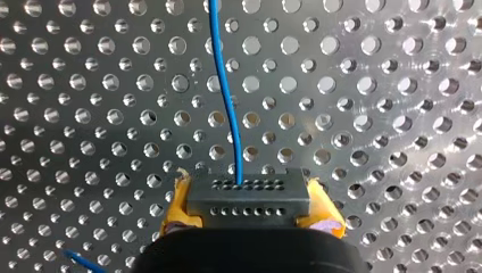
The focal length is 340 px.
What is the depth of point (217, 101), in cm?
19.1
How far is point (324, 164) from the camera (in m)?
0.194
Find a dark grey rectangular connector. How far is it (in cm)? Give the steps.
Position in the image: (263, 203)
Edge pixels: (187, 201), (308, 197)
Apparent span = √((308 - 187)² + (201 - 197)²) = 121 px
Real span ≈ 4.3 cm
Depth = focal length × real span / apparent span = 340 × 4.3 / 121 = 12.1 cm
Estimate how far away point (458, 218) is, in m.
0.194
